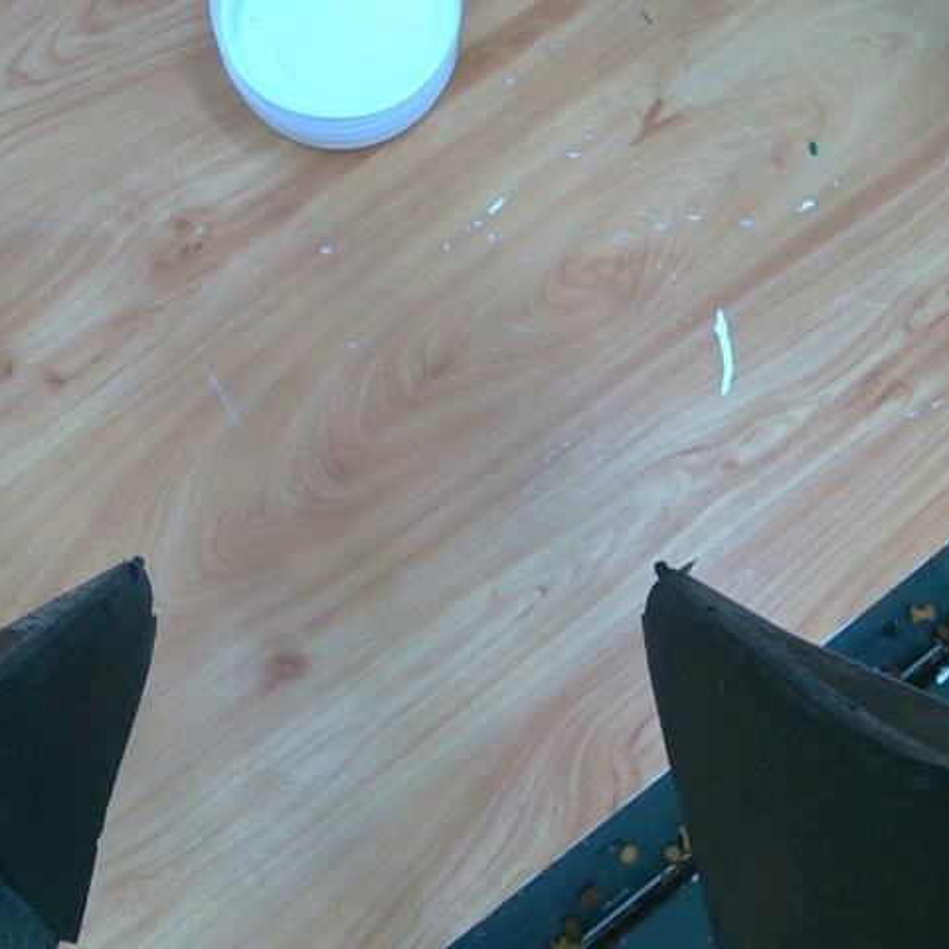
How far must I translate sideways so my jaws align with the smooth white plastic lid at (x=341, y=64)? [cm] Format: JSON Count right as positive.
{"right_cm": -2.4}
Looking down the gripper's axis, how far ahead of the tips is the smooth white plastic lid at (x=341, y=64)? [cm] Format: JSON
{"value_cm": 24.3}
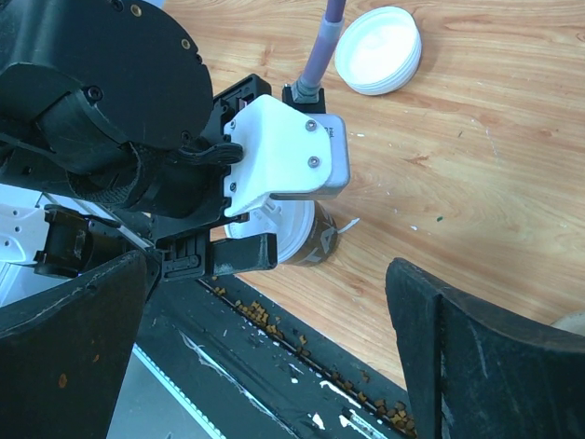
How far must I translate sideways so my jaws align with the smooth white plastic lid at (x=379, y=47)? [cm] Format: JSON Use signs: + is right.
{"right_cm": 11.4}
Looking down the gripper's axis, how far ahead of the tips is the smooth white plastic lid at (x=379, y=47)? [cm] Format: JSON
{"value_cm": 34.3}
